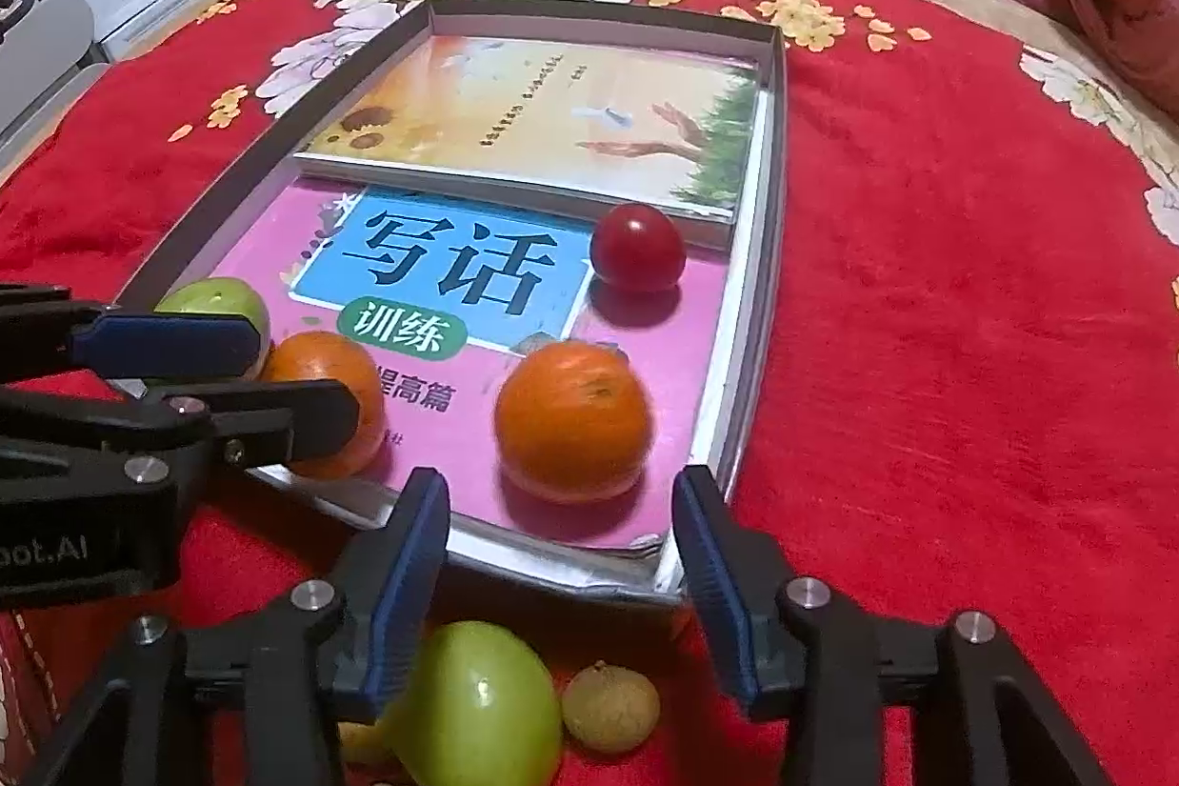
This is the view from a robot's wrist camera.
Taking the brownish round fruit at (573, 411) as the starting point, is the red tomato at (637, 247) up or down in the frame? up
If the gripper picked up the red tomato at (637, 247), would it bring it closer to the camera or farther from the camera to place it at the green apple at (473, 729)? closer
Compared with 8 cm, is the brownish round fruit at (573, 411) narrower? Yes
what's the camera-frame offset from the green apple at (473, 729) to the brownish round fruit at (573, 411) (left/right, up/down, forward/back)? Give it in centimeters. Count right and up and forward as positive. (2.2, 6.8, 3.0)
Is the red tomato at (637, 247) broader than 6 cm? No
